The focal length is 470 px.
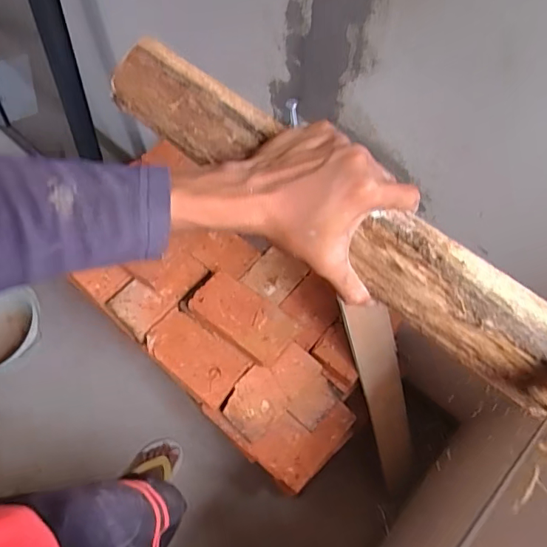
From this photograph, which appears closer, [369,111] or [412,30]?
[412,30]

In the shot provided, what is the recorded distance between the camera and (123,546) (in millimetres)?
559

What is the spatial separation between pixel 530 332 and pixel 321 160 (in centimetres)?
16.8

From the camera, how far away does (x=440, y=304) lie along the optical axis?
0.307 meters

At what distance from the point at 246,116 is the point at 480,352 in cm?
23.5

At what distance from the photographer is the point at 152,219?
0.295 m

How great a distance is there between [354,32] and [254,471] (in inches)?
39.13

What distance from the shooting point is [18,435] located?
4.004 feet

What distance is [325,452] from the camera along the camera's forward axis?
92.7 centimetres

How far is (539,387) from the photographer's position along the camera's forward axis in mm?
284

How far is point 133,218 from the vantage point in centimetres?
29.2

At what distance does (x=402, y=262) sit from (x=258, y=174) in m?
0.112

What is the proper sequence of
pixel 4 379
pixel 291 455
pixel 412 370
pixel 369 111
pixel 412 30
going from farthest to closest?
pixel 4 379
pixel 412 370
pixel 291 455
pixel 369 111
pixel 412 30

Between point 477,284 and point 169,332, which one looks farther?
point 169,332

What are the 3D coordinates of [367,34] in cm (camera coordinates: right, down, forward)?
(11.2, -28.7, 56.8)

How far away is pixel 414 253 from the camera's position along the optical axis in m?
0.313

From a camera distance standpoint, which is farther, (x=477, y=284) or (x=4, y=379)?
(x=4, y=379)

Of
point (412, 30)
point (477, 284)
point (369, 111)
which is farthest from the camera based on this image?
point (369, 111)

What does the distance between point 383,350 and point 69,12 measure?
1.059 m

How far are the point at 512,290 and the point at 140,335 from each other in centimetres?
74.9

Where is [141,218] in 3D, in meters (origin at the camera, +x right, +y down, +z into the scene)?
(-0.082, -0.034, 0.293)

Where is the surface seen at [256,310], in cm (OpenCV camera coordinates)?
(-3.2, 6.8, 88.4)

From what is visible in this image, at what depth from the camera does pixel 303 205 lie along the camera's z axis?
0.304 meters
